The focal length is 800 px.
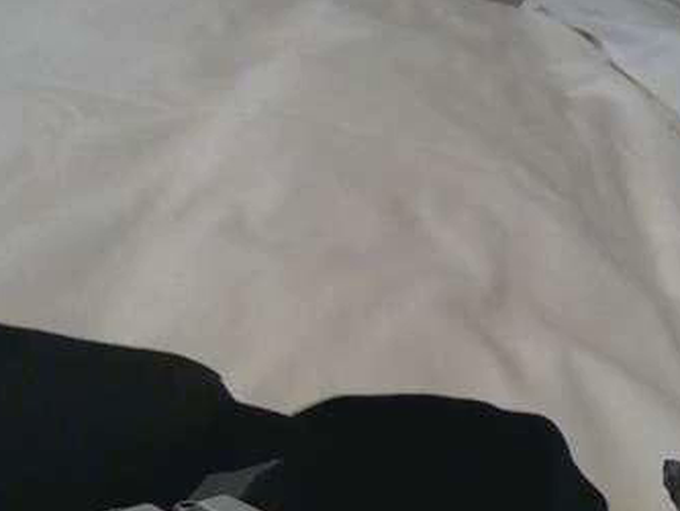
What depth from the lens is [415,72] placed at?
65.0 centimetres

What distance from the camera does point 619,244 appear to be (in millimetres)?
486

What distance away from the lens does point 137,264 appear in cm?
35.3

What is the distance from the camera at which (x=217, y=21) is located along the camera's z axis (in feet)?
2.232

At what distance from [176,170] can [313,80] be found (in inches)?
7.18

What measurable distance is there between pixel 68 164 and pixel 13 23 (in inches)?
8.11

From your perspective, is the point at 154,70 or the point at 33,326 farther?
the point at 154,70

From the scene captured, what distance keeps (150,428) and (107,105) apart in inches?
11.61

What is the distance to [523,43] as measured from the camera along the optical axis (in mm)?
978

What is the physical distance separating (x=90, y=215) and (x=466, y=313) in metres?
0.176

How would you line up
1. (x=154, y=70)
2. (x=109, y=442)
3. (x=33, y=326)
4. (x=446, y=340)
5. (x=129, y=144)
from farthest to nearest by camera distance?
(x=154, y=70)
(x=129, y=144)
(x=446, y=340)
(x=33, y=326)
(x=109, y=442)

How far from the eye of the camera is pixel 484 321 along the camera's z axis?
36.6cm

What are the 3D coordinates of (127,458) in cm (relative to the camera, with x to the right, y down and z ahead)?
(-5.8, 5.7, 22.8)

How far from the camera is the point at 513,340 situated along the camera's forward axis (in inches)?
14.09

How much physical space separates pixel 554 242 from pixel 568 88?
1.316ft

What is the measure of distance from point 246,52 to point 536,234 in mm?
294

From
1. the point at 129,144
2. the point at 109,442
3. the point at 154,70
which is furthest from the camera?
the point at 154,70

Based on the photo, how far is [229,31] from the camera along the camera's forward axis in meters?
0.666

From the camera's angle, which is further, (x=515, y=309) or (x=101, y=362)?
(x=515, y=309)

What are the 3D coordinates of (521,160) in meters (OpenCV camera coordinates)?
(0.123, -0.064, 0.533)

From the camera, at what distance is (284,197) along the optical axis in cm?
42.1

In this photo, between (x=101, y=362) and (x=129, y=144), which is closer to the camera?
(x=101, y=362)

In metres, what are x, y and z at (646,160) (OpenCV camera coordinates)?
(0.245, -0.076, 0.622)
